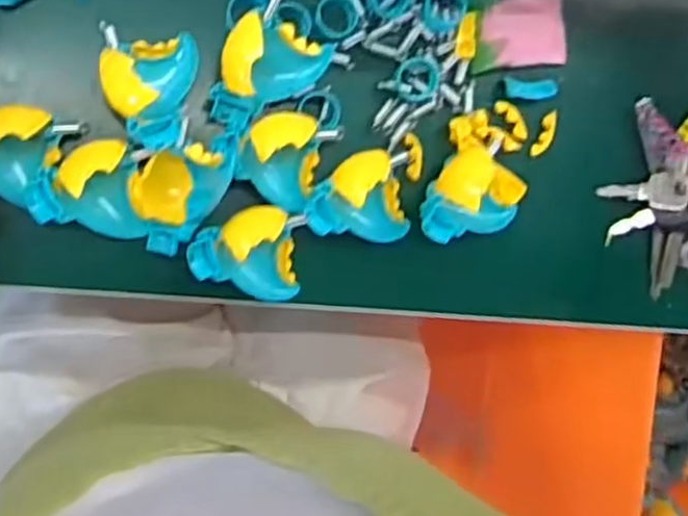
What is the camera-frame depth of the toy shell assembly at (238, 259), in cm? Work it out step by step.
Opposite edges: (186, 251), (293, 250)
True span parallel to the image plane: about 6.3 cm
Apparent span = sqrt((293 - 186)^2 + (251 - 250)^2) = 107 px
Focal length: about 710 px
Depth = focal length * true span / apparent span = 710 * 6.3 / 107 = 41.8 cm
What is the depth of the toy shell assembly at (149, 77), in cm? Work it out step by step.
Opposite edges: (100, 21), (179, 146)
True span parallel to the image plane: about 8.5 cm
Apparent span = sqrt((179 - 100)^2 + (146 - 21)^2) = 148 px
Depth = focal length * true span / apparent span = 710 * 8.5 / 148 = 40.8 cm
